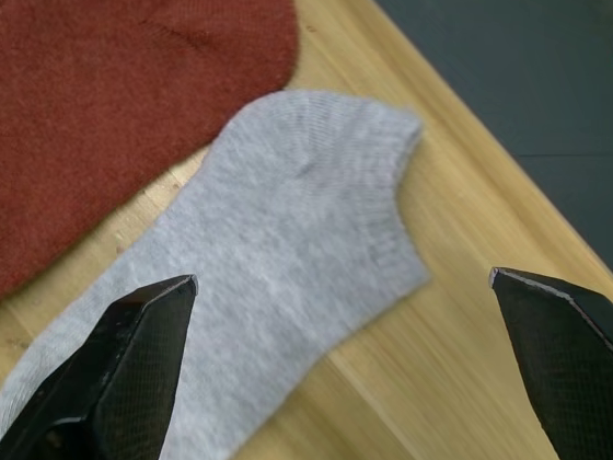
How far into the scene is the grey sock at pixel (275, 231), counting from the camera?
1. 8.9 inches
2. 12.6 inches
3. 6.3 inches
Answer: 3. 6.3 inches
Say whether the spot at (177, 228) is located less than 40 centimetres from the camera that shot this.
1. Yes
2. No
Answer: 1. Yes
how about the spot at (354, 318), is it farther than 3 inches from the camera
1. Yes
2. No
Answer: 1. Yes
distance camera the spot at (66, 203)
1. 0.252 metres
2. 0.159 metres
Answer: 2. 0.159 metres
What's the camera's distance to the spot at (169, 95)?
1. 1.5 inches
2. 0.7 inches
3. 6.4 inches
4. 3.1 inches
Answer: 3. 6.4 inches
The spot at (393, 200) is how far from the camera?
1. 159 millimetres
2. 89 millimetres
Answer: 1. 159 millimetres
